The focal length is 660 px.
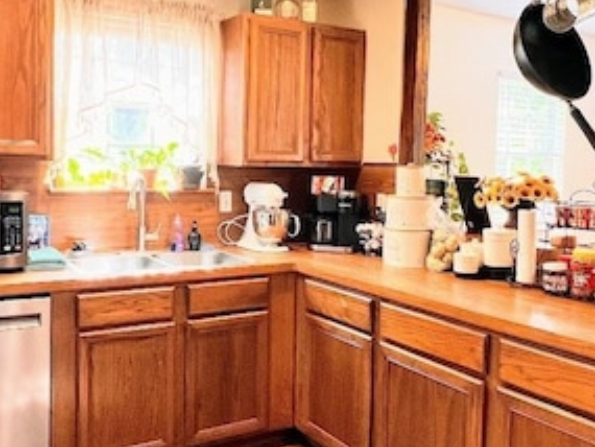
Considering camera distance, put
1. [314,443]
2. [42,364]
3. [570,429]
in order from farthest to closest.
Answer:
[314,443], [42,364], [570,429]

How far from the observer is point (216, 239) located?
144 inches

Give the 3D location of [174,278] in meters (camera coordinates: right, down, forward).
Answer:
(-0.52, 0.23, 2.80)

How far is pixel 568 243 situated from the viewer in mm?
2649

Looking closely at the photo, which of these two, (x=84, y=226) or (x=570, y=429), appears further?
(x=84, y=226)

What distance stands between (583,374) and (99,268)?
6.41 feet

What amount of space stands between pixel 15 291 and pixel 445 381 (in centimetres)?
160

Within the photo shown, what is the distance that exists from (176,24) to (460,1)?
2.20m

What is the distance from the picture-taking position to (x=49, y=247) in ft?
10.2

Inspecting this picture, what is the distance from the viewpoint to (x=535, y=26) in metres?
2.64

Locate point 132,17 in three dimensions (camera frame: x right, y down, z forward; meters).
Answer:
(-0.84, -1.05, 3.34)

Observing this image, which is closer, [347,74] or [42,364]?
[42,364]

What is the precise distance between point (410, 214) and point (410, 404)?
35.7 inches

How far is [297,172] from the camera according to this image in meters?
3.91

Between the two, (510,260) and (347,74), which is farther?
(347,74)

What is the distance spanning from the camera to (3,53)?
2651 millimetres

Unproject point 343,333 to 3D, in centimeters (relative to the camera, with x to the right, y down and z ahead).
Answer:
(19, 46, 285)

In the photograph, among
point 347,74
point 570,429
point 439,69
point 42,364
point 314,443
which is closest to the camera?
point 570,429

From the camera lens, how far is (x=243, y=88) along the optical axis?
3.38m

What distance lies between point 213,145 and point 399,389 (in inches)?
67.7

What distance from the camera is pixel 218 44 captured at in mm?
3579

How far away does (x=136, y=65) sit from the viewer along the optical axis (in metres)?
3.38

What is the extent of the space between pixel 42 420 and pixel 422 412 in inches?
56.9
